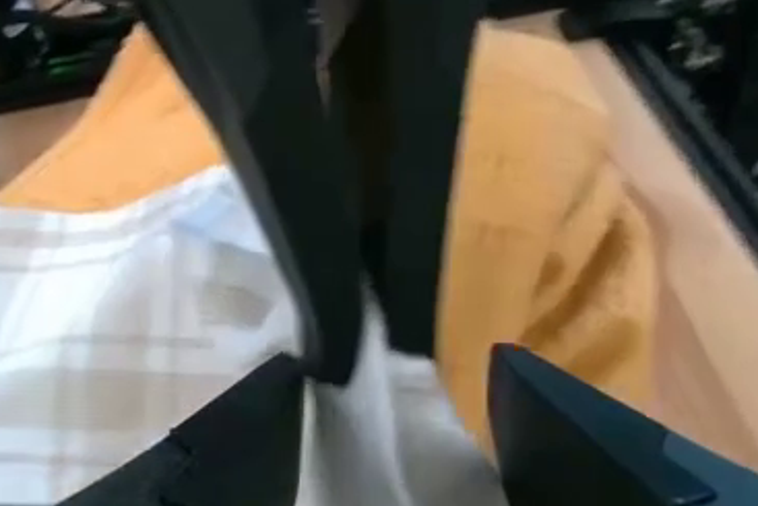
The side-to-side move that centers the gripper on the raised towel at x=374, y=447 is 0.4 centimetres to the left.
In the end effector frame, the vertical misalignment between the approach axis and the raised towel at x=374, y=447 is 0.5 centimetres down.
